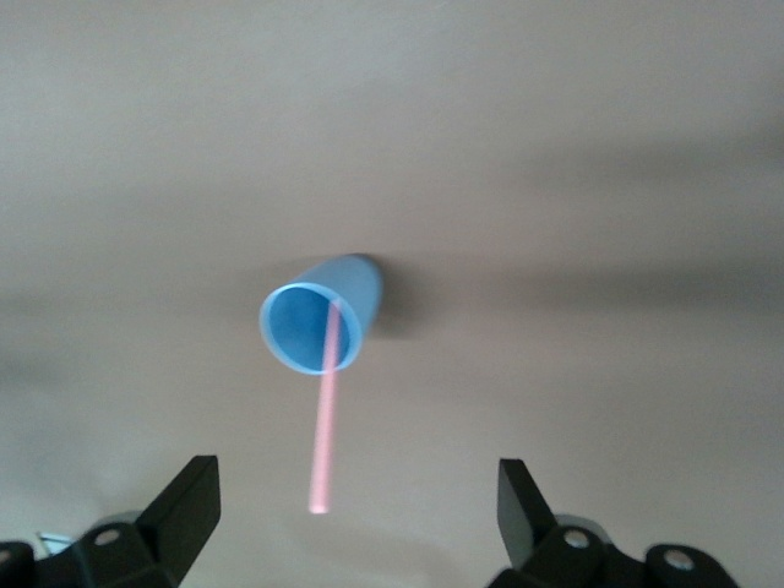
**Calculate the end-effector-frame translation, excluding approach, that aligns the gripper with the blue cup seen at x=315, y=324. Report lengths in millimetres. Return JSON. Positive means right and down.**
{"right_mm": -59, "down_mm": -3}

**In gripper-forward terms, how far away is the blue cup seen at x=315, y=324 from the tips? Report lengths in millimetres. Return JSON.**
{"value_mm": 271}

